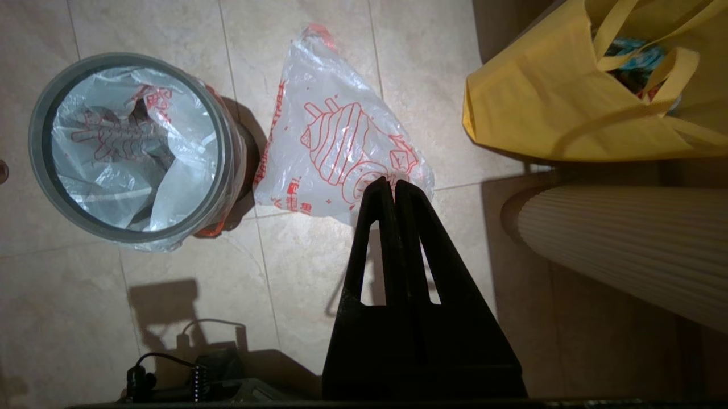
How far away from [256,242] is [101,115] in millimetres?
373

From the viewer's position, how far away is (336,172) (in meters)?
0.63

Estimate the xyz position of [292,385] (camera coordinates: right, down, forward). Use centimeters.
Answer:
(-15.7, 39.8, 80.9)

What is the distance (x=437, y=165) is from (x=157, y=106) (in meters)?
0.53

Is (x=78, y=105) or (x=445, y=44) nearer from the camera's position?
(x=78, y=105)

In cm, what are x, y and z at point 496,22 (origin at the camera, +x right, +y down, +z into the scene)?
(27.7, -38.4, 75.8)

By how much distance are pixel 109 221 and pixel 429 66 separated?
64.0 centimetres

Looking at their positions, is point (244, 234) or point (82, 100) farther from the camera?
point (244, 234)

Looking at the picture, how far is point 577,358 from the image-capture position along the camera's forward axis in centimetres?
79.5

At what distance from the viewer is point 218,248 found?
0.80m

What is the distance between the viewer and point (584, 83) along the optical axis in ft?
1.46

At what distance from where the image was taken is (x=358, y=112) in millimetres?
628

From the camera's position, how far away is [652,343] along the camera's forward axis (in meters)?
0.79

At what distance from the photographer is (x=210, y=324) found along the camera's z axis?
2.629 ft

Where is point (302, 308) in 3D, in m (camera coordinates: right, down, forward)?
(-0.135, 0.225, 0.803)

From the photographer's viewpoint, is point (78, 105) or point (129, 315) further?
point (129, 315)

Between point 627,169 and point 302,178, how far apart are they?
2.118 ft

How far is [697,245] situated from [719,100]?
0.977 feet

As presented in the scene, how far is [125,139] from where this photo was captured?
592 mm

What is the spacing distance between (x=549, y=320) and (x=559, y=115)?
477mm

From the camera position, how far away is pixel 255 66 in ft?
2.49
